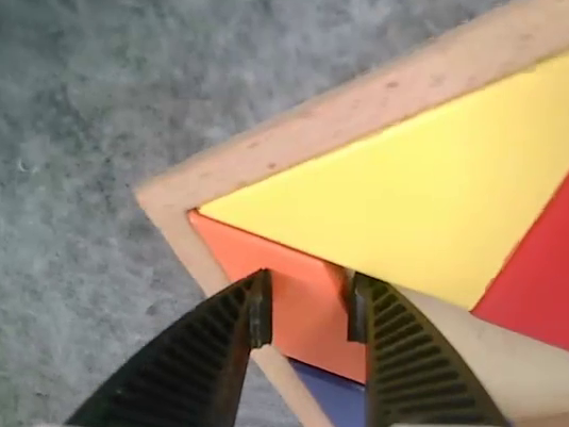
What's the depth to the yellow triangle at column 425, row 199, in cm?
10.2 centimetres.
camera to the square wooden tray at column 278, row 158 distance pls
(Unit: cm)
10.5 centimetres.
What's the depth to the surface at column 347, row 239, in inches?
4.4 inches.
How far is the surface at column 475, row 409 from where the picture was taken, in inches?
3.2 inches.
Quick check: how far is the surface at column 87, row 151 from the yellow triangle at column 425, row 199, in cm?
8.1 centimetres.
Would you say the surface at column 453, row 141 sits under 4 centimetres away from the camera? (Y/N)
N.
